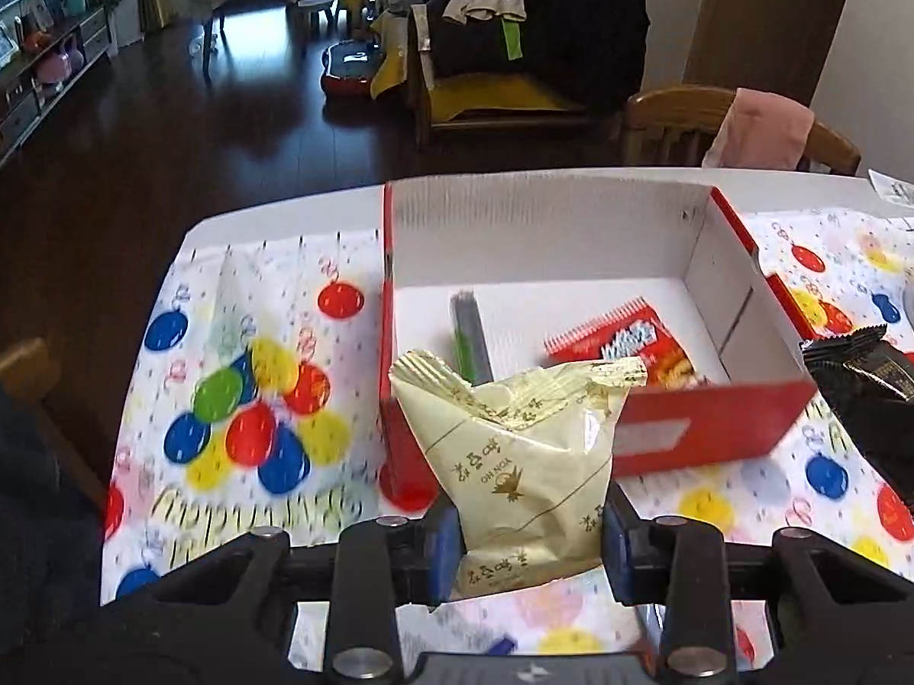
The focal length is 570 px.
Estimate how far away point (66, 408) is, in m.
1.15
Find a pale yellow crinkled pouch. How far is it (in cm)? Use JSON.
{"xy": [517, 460], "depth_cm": 13.1}
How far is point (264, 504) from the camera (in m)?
0.34
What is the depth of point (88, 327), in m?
1.33
